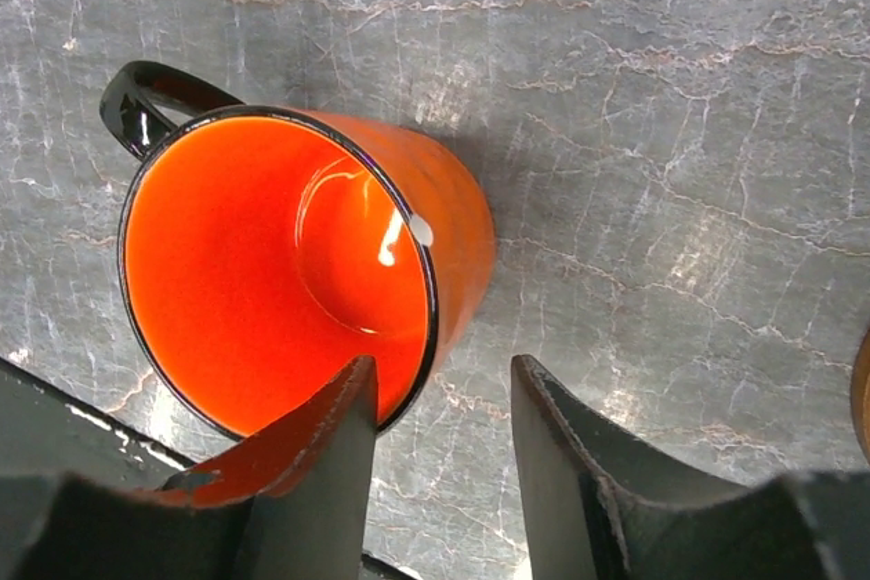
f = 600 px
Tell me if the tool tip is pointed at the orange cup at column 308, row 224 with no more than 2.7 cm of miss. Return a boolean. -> False
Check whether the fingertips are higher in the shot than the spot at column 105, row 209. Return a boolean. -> False
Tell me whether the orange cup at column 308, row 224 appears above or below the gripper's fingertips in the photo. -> Above
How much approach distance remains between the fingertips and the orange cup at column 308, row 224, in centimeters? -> 6.5 cm
